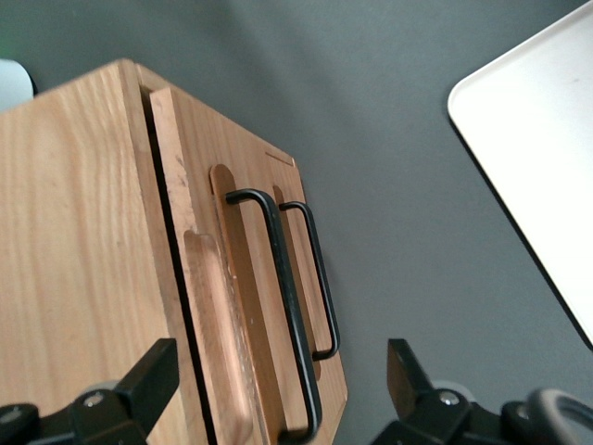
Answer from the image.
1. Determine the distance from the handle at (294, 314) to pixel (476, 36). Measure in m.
about 0.430 meters
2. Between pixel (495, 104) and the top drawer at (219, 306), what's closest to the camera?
the top drawer at (219, 306)
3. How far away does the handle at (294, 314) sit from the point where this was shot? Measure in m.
about 0.242 meters
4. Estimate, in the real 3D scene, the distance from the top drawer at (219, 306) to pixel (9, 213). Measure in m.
about 0.166 meters
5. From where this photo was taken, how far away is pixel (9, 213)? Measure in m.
about 0.248 meters
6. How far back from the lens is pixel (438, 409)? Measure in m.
about 0.091 meters
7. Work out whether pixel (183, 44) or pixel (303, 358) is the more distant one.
pixel (183, 44)
